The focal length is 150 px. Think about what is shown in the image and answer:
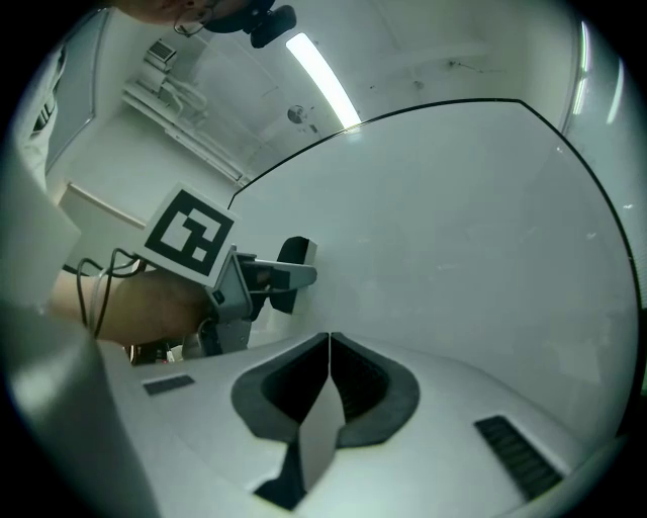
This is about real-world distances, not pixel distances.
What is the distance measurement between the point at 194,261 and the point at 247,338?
0.312 feet

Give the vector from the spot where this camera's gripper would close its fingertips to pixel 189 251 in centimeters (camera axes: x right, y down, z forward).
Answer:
(-9.4, -5.8, -1.6)

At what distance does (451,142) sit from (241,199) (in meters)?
0.707

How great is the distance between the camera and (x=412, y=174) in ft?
0.721

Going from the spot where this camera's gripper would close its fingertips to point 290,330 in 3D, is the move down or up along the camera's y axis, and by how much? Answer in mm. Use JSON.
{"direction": "down", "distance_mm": 65}

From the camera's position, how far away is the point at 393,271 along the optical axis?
18.7cm

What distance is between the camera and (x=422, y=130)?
24.2 cm

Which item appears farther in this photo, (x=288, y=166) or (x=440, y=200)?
(x=288, y=166)

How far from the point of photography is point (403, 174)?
0.229 meters

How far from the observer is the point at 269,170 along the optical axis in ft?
1.742

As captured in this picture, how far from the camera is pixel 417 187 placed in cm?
20.9

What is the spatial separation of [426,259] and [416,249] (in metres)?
0.019

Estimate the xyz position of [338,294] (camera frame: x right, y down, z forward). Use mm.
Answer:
(16, 53, 214)

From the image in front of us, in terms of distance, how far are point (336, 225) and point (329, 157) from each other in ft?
0.743

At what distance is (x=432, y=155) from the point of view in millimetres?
212

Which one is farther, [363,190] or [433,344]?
[363,190]

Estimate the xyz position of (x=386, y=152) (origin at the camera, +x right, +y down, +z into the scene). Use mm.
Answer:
(123, -217, 266)

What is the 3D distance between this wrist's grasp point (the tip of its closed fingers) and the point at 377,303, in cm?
10.5

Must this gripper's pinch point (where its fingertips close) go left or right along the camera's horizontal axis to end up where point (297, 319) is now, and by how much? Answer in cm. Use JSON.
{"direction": "left", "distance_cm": 4.0}

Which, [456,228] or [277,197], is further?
[277,197]

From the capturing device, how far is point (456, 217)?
166 millimetres

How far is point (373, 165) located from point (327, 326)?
11.90 inches

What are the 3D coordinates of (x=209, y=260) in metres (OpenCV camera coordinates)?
(-0.090, 0.002, 0.100)

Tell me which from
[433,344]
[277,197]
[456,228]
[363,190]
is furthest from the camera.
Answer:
[277,197]

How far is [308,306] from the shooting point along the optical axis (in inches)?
9.09

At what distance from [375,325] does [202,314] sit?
0.625 feet

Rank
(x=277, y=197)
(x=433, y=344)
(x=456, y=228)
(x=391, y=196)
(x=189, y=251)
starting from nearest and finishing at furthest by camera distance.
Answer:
(x=189, y=251)
(x=433, y=344)
(x=456, y=228)
(x=391, y=196)
(x=277, y=197)
